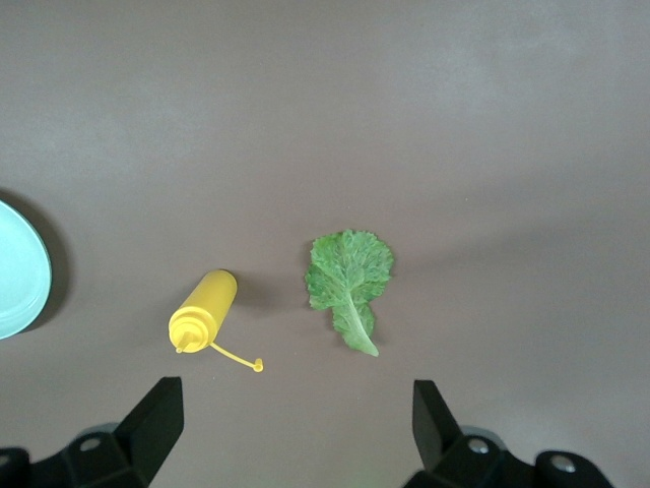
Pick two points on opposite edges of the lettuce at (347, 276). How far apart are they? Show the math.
True size ~ 14.0 cm
Endpoints: (338, 332), (355, 231)
Size in the image = sqrt((355 - 338)**2 + (332 - 231)**2) = 102 px
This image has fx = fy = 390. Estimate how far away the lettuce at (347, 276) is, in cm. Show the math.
Distance = focal length * true size / size in the image = 390 * 14.0 / 102 = 53.5 cm
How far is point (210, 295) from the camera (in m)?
0.43
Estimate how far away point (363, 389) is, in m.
0.58
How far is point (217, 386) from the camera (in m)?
0.56
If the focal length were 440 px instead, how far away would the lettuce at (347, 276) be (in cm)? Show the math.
Distance = focal length * true size / size in the image = 440 * 14.0 / 102 = 60.4 cm
